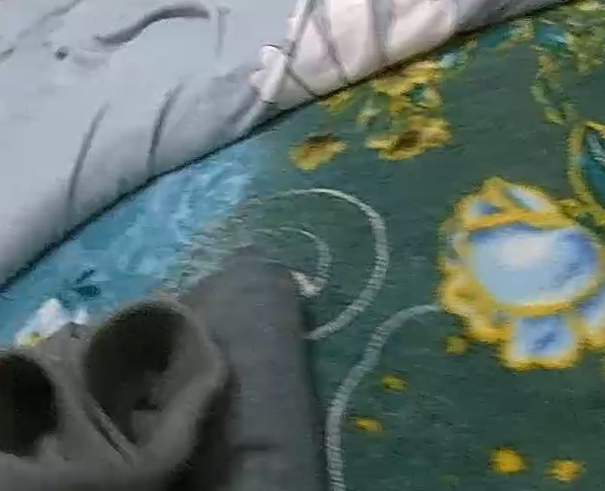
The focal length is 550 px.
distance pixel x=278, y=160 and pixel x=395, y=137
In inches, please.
approx. 2.8 inches
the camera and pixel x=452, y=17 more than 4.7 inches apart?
yes
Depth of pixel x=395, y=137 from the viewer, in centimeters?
approx. 27.5 centimeters
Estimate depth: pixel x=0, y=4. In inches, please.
approx. 42.1 inches
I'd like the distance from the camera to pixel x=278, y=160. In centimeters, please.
approx. 31.5 centimeters
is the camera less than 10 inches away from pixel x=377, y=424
yes
